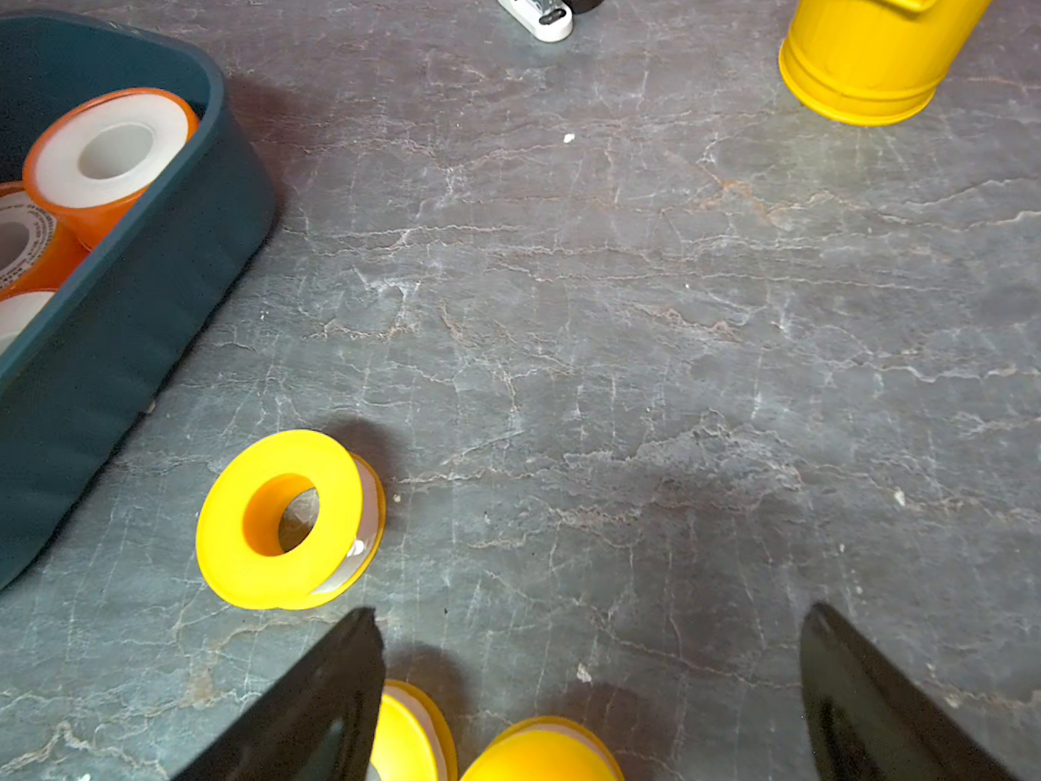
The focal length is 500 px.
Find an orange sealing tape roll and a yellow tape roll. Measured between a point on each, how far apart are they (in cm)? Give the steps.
Orange sealing tape roll: pixel (95, 160), depth: about 21.8 cm
Yellow tape roll: pixel (261, 577), depth: about 16.9 cm
Offset across the image: about 18.4 cm
Depth offset = 21.8 - 16.9 = 4.9 cm
Distance = sqrt(offset across the image^2 + depth offset^2) = sqrt(18.4^2 + 4.9^2) = 19.0 cm
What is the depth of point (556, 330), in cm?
23.4
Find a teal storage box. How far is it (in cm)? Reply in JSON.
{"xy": [183, 256], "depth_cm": 20.5}
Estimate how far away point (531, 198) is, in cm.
26.8
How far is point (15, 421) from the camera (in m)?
0.164
